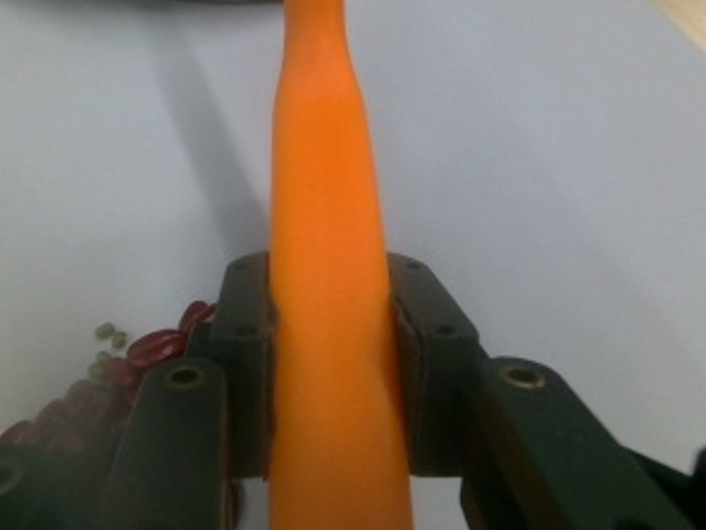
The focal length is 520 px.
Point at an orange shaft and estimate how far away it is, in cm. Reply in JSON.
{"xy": [339, 509], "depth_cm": 7.3}
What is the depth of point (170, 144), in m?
0.192
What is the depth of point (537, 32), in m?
0.253
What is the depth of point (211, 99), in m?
0.207
